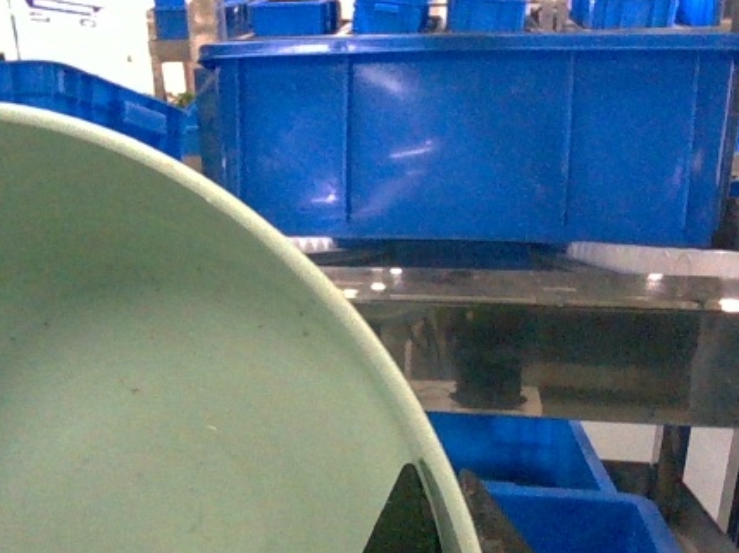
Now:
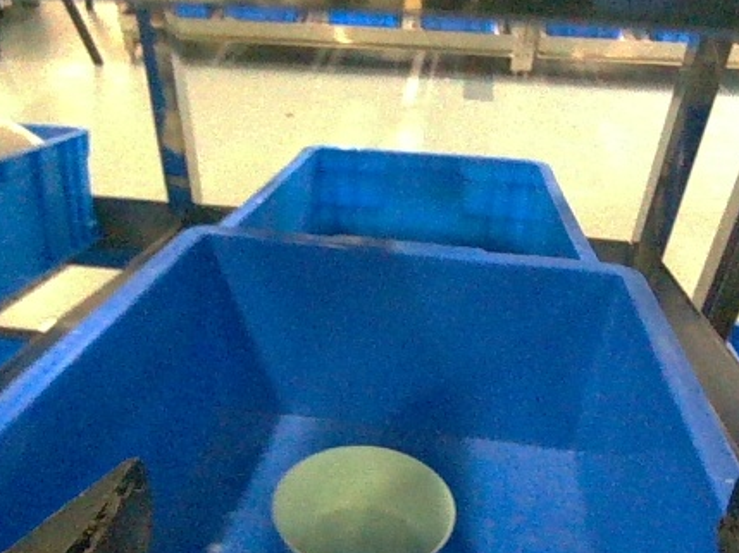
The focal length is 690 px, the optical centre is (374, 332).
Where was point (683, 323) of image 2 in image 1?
[709, 541]
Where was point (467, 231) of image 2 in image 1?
[499, 458]
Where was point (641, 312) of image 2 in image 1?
[656, 541]
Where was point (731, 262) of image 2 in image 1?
out of view
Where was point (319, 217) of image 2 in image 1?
hidden
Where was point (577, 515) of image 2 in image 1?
out of view
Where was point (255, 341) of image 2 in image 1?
out of view
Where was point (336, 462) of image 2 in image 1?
out of view
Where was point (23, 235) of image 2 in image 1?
hidden
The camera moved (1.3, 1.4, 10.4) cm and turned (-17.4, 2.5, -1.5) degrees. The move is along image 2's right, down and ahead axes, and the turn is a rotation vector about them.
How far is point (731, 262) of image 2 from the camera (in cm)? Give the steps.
Same point in image 1: out of view, so can't triangulate
Estimated depth ~ 88.0 cm
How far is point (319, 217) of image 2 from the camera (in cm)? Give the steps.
Same point in image 1: hidden, so can't triangulate
Estimated depth ~ 95.0 cm
